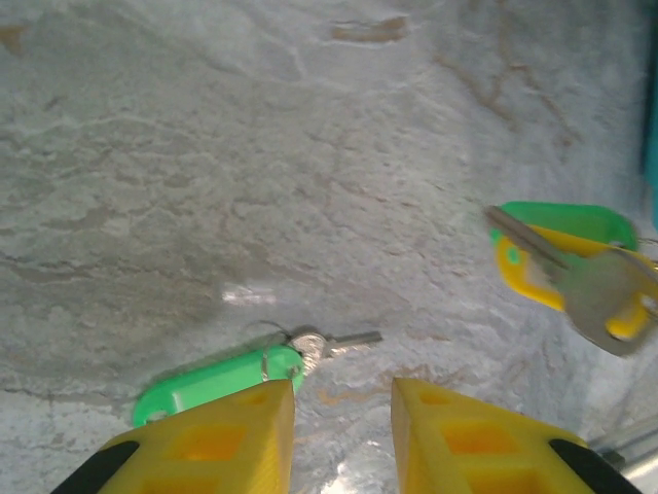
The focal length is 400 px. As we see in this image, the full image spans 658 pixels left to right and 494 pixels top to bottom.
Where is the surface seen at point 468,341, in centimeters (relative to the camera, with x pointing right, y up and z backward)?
(5.8, -4.0, -17.4)

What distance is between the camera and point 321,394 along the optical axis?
0.139 meters

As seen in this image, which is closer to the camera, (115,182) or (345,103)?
(115,182)

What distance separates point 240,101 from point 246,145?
0.010 meters

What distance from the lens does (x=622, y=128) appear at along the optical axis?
0.181 meters

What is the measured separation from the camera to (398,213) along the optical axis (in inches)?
5.10

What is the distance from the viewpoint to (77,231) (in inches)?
3.37

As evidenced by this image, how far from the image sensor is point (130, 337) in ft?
0.324

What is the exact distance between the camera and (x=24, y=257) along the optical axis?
82 mm

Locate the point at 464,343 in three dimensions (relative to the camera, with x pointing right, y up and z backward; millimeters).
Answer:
(56, -41, -173)

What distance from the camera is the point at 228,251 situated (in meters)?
0.105

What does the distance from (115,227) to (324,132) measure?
0.056 meters

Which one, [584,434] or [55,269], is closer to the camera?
[55,269]

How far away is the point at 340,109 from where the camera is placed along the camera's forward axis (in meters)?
0.107

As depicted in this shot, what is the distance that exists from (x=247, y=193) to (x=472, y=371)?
0.137 meters

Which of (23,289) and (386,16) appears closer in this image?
(23,289)

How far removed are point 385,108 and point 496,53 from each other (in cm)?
4.6
